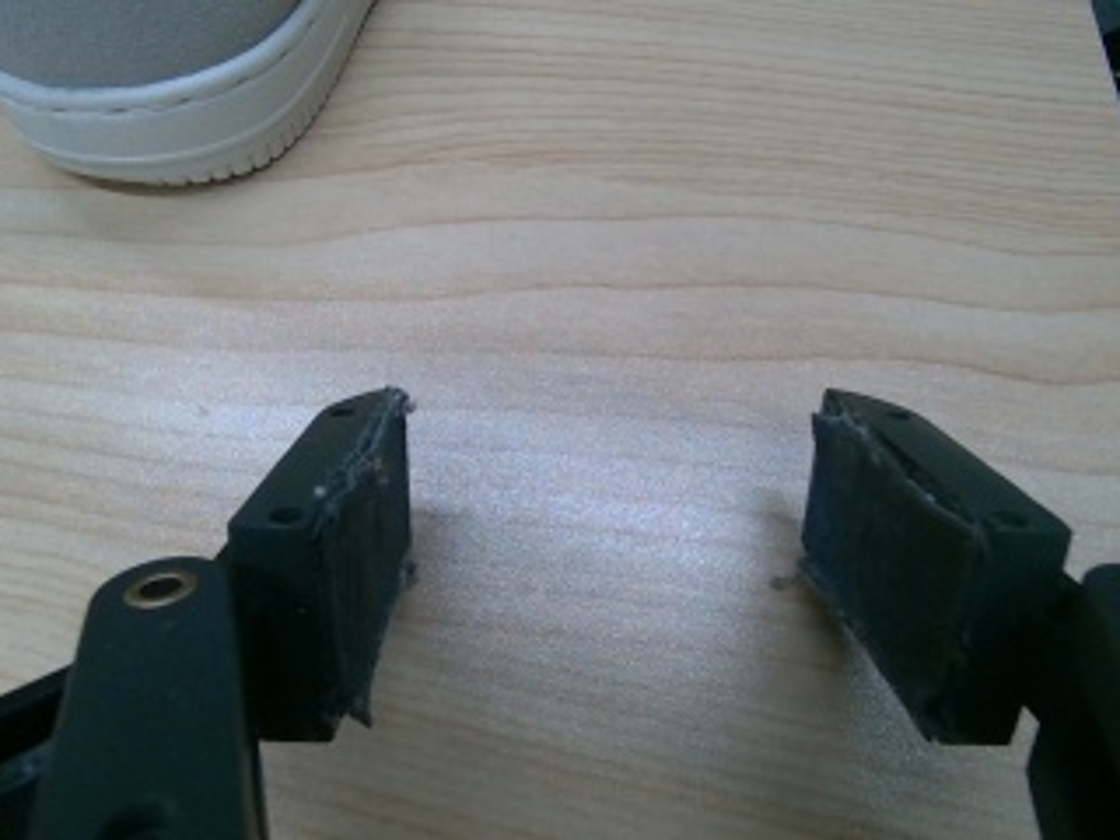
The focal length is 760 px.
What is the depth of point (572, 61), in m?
0.158
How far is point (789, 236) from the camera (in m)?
0.135
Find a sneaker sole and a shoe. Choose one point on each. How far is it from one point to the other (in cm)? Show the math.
Sneaker sole: pixel (190, 131), depth ≈ 12.6 cm
Shoe: pixel (159, 92), depth ≈ 12.0 cm
Offset in the image plane ≈ 0.4 cm
Depth offset = 12.6 - 12.0 = 0.6 cm
Distance = sqrt(offset in the image plane^2 + depth offset^2) = sqrt(0.4^2 + 0.6^2) = 0.7 cm
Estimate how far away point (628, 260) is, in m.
0.132
